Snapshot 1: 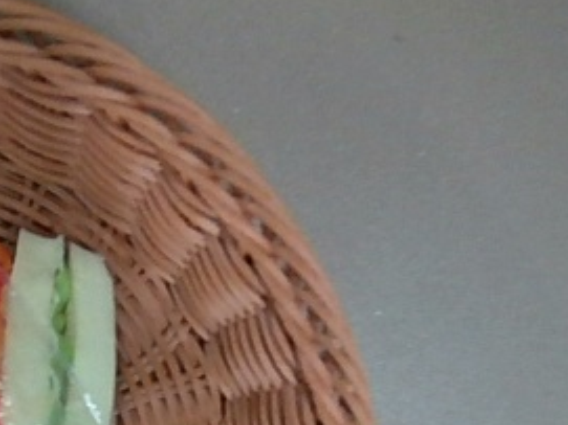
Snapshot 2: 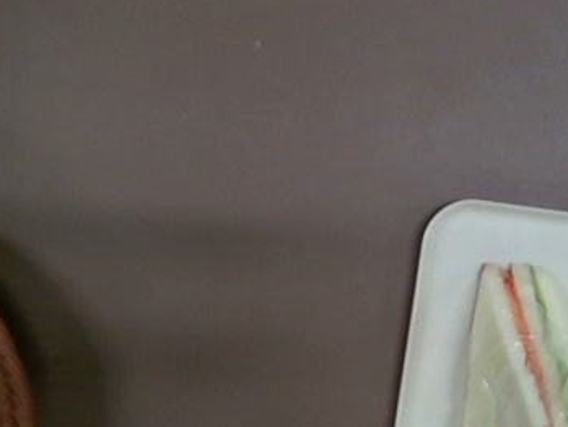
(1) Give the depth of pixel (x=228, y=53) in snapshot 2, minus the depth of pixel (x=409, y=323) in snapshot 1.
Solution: 7.2 inches
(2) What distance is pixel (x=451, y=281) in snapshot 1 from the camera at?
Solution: 10.9 inches
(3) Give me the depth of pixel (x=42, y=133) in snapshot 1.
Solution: 8.7 inches
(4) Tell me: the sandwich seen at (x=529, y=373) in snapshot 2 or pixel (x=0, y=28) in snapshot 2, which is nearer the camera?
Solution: the sandwich seen at (x=529, y=373) in snapshot 2
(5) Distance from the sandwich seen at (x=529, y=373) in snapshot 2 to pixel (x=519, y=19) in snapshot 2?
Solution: 9.6 inches
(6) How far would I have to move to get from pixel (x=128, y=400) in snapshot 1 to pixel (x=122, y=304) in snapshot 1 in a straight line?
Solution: 1.2 inches
